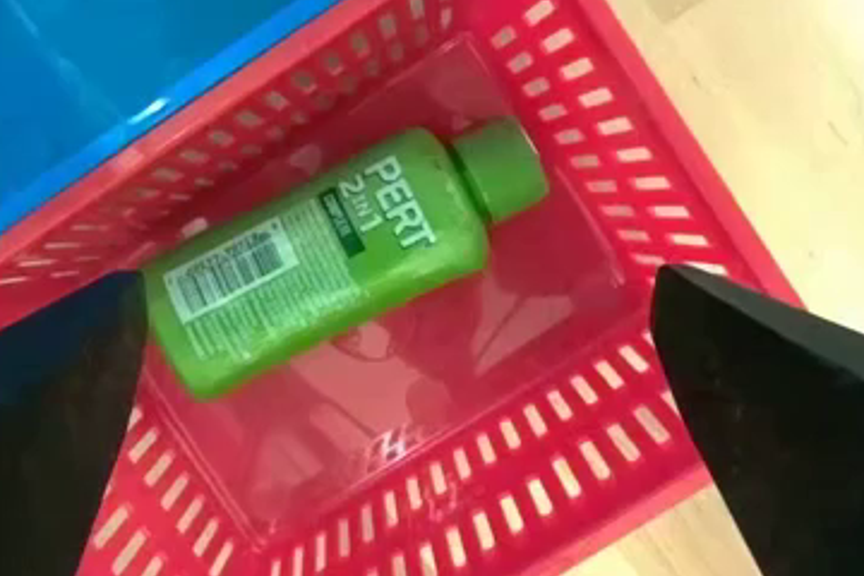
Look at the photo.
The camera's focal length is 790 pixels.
Q1. side-to-side offset of the red basket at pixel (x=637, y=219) from fingertips
Use a full sentence.
A1. For the fingers to line up with the red basket, the hand should shift 5.6 cm right.

Q2. How far left/right must the TCP travel to sit in line with the green bottle? Use a full sentence.
A2. The side-to-side move that centers the gripper on the green bottle is 1.2 cm left.

Q3. How far should I advance the hand so its fingertips are level with the green bottle? Use a full sentence.
A3. The fingertips would draw level with the green bottle after a forward move of 6.4 cm.

Q4. How far in front of the tool tip does the red basket sit along the gripper's pointing direction, ignoring sideways offset? Use a full sentence.
A4. Looking down the gripper's axis, the fingertips are behind the red basket by 6.8 cm.

